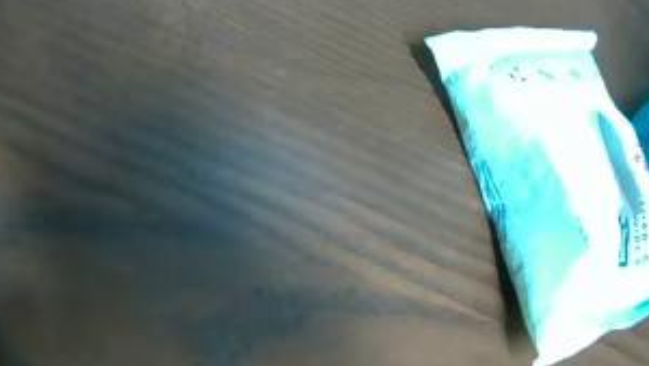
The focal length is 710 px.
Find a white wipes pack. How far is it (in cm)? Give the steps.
Location: (557, 159)
Edges: (513, 28), (613, 328)
Apparent size = √((613 − 513)² + (328 − 28)²) = 316 px
Actual size ≈ 11.5 cm
Distance from the camera = focal length × actual size / apparent size = 710 × 11.5 / 316 = 25.8 cm
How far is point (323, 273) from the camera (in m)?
0.227
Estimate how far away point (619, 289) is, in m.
0.229
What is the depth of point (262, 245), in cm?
22.2
